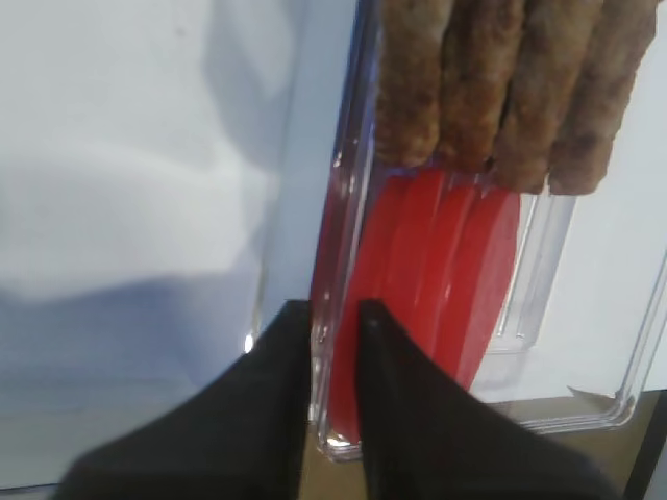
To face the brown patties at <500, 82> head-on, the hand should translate 0.037 meters to the right and 0.058 meters up.
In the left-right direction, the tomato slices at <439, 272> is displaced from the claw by 0.028 meters to the right.
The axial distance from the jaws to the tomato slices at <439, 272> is 0.017 meters.
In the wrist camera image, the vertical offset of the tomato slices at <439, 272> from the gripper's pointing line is 0.009 meters up.
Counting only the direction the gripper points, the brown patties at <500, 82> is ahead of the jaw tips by 0.014 meters.
